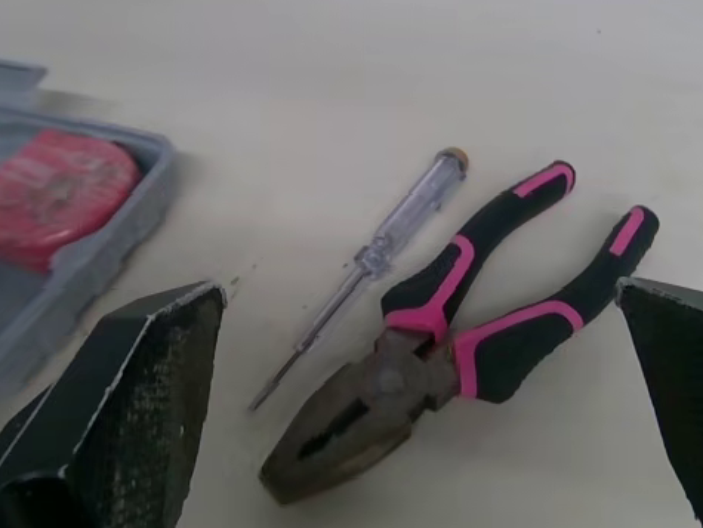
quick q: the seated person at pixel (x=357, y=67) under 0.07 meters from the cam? Not found
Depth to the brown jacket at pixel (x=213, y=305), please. Brown jacket not visible
